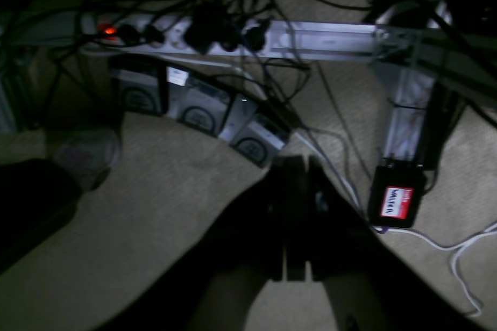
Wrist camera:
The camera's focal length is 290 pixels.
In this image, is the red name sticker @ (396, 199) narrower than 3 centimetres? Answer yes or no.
No
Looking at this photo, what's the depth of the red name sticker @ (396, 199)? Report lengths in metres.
0.598 metres
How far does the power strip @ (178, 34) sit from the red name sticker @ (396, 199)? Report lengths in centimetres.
49.6 centimetres
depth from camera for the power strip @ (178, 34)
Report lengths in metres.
0.458 metres
